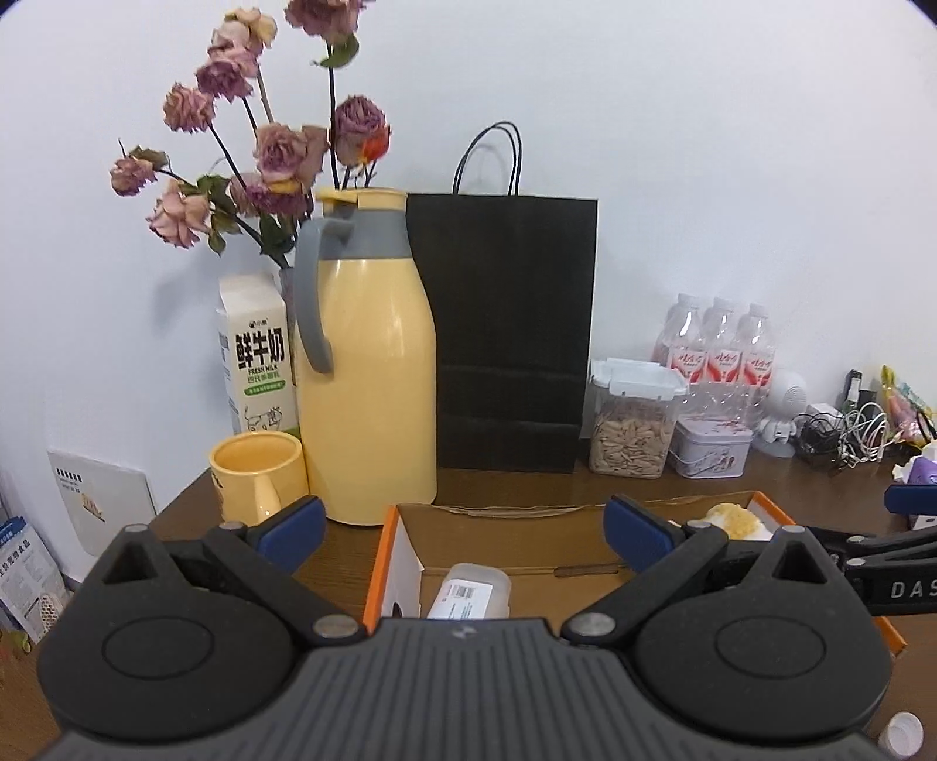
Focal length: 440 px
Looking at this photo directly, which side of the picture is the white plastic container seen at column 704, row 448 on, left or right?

Right

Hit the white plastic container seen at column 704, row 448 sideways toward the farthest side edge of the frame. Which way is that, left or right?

Left

